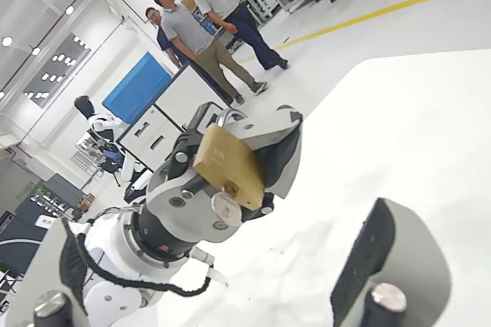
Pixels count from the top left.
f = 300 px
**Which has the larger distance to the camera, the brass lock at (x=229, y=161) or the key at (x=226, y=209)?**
The key.

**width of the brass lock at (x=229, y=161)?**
32 millimeters.

